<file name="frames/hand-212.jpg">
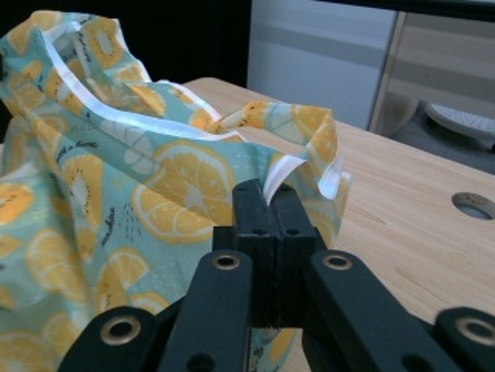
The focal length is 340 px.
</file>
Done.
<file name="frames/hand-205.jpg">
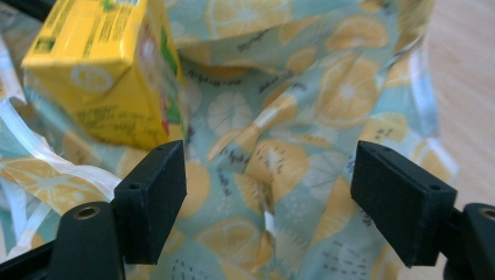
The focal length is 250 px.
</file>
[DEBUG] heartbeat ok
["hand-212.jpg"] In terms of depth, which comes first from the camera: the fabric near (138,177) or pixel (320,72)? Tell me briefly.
The fabric near (138,177) is nearer.

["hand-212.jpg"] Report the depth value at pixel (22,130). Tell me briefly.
It's 0.252 m away.

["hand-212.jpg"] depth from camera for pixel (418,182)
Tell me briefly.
0.432 m, roughly.

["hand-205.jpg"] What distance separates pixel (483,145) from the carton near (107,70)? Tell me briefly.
approx 0.270 m

